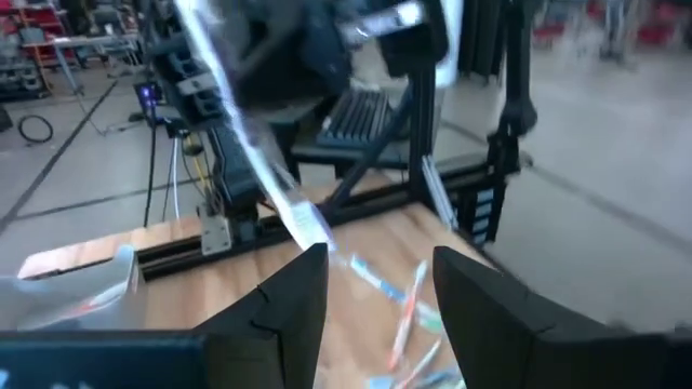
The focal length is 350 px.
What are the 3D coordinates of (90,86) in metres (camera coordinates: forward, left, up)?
(4.673, 3.493, 1.497)

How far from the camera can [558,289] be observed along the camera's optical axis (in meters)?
1.64

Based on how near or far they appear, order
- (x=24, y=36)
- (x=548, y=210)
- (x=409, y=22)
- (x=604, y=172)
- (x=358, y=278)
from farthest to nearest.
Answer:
(x=24, y=36), (x=604, y=172), (x=548, y=210), (x=358, y=278), (x=409, y=22)

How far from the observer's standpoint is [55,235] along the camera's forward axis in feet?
7.62

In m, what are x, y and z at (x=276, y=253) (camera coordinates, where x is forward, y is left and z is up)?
(0.642, 0.134, -0.102)

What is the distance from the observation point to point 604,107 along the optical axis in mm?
3473

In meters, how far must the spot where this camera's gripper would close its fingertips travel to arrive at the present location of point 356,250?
0.53

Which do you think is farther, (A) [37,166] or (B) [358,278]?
(A) [37,166]

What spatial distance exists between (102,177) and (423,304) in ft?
11.04

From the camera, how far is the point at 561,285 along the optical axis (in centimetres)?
165.4

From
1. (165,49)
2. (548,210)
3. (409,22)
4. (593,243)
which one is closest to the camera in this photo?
(409,22)

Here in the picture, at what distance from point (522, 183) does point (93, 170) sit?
3.60m

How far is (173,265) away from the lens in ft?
2.01

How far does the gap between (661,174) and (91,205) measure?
4119mm

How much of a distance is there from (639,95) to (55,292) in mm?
4905

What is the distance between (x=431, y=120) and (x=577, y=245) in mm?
1666

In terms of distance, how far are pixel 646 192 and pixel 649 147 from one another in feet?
2.50

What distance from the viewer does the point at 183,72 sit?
0.24 meters

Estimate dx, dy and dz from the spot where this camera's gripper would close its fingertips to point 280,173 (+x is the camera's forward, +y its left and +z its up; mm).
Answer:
(58, 43, 31)

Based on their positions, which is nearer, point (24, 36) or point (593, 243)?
point (593, 243)

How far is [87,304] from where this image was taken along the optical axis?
54.5 centimetres

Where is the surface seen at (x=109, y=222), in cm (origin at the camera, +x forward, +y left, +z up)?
(241.4, 166.6, -16.8)

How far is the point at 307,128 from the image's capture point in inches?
37.30

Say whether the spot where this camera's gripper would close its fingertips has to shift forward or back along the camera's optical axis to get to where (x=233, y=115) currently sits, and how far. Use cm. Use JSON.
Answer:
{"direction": "forward", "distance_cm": 5.0}

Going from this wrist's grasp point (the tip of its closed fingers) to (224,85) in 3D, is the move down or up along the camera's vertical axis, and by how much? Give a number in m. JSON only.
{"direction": "up", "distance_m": 0.069}

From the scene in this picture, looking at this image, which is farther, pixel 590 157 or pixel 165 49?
pixel 590 157

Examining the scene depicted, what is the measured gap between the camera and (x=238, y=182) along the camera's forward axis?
0.58 metres
